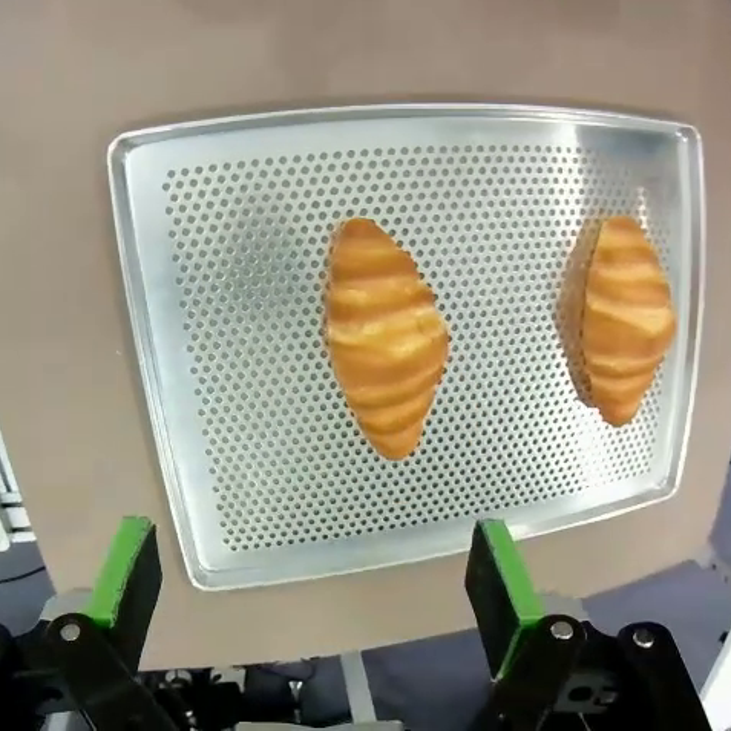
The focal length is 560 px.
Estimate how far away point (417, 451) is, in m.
0.37
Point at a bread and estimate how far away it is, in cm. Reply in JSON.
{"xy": [385, 325], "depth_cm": 29.3}
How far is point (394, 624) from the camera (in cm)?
42.0
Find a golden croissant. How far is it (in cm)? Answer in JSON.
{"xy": [627, 316], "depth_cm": 31.1}
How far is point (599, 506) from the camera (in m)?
0.40
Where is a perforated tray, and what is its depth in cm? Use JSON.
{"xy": [229, 206], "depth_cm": 30.9}
